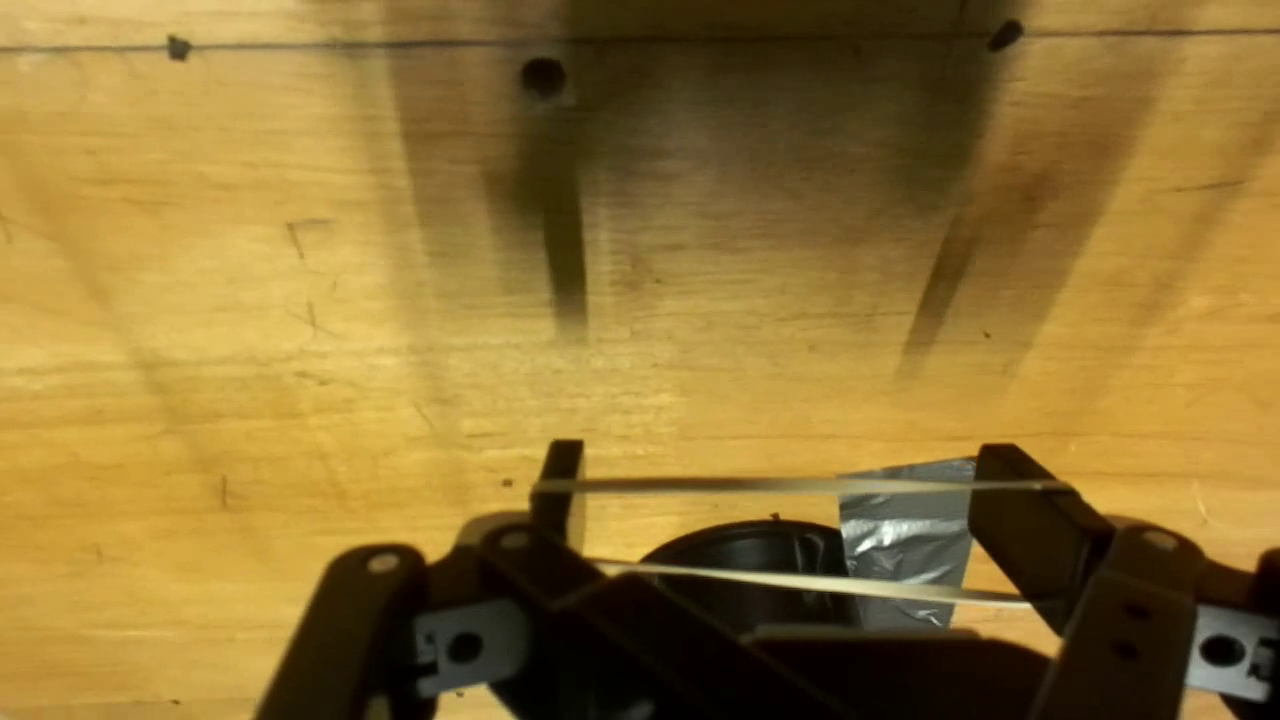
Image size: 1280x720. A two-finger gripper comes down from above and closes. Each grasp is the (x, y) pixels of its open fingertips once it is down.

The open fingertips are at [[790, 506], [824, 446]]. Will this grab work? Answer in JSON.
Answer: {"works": true}

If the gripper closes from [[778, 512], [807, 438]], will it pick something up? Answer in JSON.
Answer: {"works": true}

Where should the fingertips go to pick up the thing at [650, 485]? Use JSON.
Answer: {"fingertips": [[764, 501], [782, 451]]}

